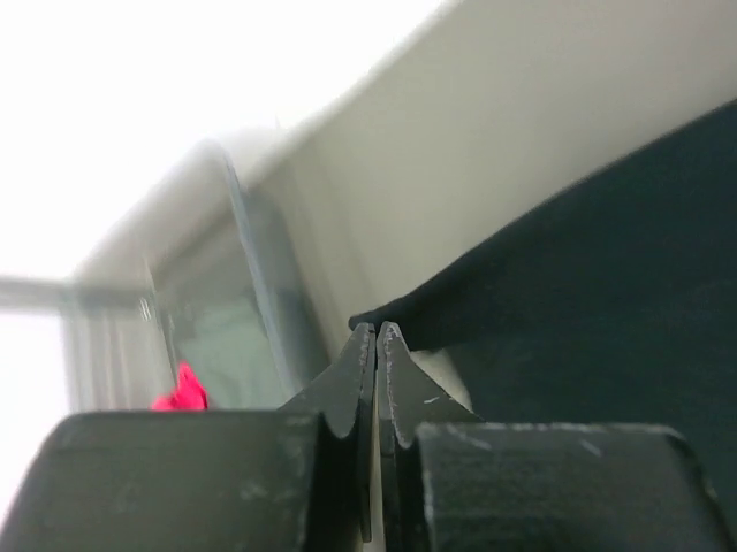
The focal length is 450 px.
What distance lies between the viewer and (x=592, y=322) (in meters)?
0.267

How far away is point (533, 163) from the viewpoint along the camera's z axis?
0.323 metres

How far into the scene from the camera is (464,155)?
0.353m

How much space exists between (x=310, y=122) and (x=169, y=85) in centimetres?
13.5

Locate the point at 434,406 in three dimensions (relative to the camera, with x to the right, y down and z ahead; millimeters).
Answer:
(11, 24, 83)

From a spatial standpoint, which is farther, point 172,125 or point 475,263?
point 172,125

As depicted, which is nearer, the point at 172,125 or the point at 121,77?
the point at 121,77

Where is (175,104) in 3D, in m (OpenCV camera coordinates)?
(-0.168, -0.146, 0.377)

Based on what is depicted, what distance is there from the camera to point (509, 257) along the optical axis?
302 millimetres

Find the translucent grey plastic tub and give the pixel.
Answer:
(248, 299)

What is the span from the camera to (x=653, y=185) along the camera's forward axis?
25.8cm

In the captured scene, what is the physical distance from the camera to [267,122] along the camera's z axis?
0.434 meters

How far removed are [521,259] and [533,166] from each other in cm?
7.5

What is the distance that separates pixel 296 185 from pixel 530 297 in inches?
10.31

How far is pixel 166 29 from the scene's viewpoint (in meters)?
0.320

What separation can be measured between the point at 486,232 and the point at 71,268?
47.4 cm

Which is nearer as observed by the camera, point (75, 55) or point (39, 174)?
point (75, 55)

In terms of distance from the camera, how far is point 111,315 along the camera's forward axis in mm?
561
